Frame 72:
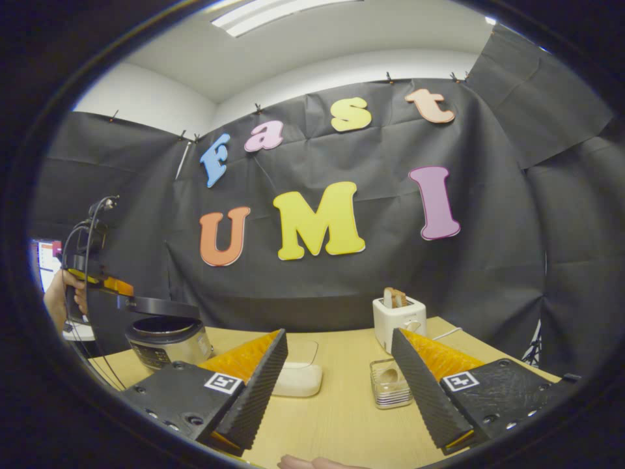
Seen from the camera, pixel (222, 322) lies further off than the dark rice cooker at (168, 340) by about 57 cm.
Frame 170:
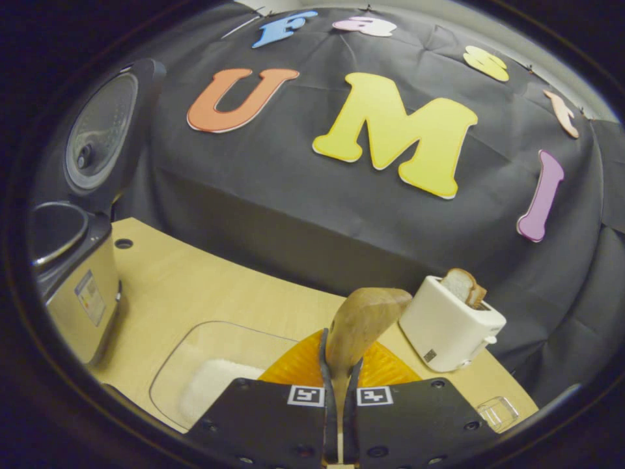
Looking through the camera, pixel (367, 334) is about 9 cm away.
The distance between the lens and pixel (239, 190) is 52 cm.
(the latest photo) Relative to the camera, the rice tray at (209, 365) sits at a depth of 20 cm.
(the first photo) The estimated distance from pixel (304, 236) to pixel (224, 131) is 106 cm.
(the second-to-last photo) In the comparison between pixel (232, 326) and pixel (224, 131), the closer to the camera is pixel (232, 326).
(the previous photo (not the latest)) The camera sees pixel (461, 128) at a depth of 64 cm.
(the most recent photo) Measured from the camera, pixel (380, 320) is 9 cm away.
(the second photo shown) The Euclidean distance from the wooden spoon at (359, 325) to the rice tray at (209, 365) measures 24 cm.
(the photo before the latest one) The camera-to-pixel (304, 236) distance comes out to 85 cm.
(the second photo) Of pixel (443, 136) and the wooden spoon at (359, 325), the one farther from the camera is pixel (443, 136).
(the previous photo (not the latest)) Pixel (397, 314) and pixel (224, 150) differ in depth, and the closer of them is pixel (397, 314).
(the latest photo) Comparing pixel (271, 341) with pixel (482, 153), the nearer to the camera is pixel (271, 341).
